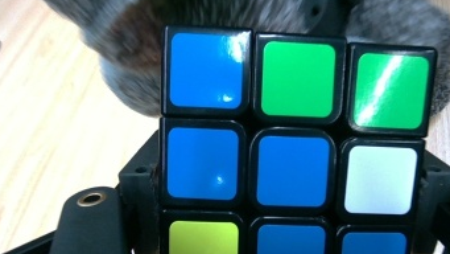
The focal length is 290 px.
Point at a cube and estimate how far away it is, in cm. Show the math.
Position in the image: (300, 60)
Endpoints: (255, 77), (342, 82)
Size in pixels = sqrt((342 - 255)^2 + (82 - 77)^2) = 87 px
True size: about 1.9 cm
Depth = focal length * true size / size in pixels = 290 * 1.9 / 87 = 6.3 cm
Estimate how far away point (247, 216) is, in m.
0.070
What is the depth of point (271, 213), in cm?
6.9
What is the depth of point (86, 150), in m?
0.224
